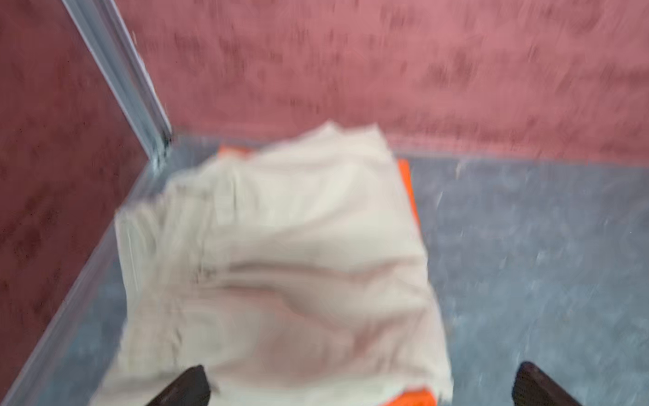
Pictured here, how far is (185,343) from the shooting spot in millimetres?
255

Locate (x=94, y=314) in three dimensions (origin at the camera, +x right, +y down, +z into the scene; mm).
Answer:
(-226, 104, 338)

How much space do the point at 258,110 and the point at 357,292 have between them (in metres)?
0.32

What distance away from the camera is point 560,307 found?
317 millimetres

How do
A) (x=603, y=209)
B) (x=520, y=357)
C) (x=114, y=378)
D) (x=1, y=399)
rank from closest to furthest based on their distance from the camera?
1. (x=114, y=378)
2. (x=520, y=357)
3. (x=1, y=399)
4. (x=603, y=209)

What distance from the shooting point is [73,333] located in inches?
12.88

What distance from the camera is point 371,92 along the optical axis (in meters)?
0.44

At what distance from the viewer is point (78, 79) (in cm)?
39.8

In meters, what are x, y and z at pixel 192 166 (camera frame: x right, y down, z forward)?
(-0.183, -0.049, 0.467)

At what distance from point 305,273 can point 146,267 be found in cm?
13.7

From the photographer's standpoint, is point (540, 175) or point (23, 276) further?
point (540, 175)

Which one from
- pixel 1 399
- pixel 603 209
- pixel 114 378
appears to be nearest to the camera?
pixel 114 378

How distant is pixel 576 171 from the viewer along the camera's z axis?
44.4 centimetres

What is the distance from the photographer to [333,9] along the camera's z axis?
37.0cm

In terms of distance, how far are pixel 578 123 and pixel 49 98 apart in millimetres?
679

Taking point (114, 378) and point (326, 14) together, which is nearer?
point (114, 378)

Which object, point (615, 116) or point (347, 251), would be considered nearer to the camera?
point (347, 251)

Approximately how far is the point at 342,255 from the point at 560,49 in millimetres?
365

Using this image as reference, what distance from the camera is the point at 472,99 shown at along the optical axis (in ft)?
1.40

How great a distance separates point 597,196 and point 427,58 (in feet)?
1.03

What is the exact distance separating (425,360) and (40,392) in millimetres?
330

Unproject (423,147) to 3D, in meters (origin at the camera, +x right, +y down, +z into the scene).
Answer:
(0.162, -0.084, 0.486)

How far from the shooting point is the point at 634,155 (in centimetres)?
46.0
